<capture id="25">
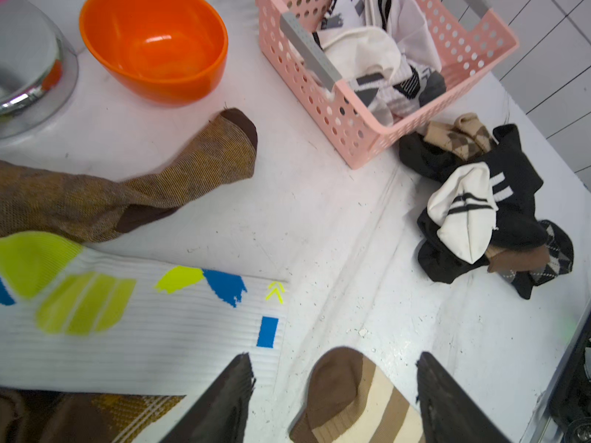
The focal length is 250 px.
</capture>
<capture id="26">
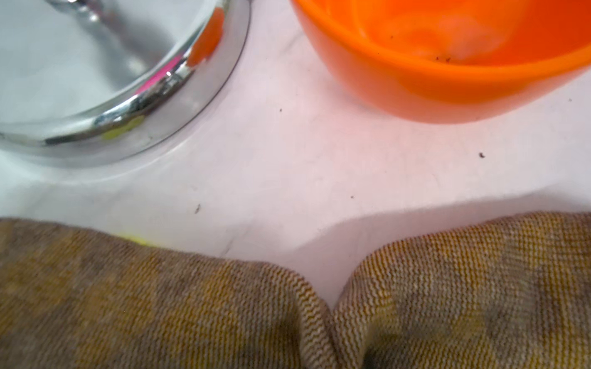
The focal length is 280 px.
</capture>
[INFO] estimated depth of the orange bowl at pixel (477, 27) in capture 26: 109 mm
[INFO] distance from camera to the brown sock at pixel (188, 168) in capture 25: 226 mm
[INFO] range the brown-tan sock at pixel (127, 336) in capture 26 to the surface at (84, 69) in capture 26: 98 mm
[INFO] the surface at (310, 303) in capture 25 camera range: 237 mm
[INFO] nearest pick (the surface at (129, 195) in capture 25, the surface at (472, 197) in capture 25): The surface at (129, 195) in capture 25
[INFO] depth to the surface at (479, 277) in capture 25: 277 mm
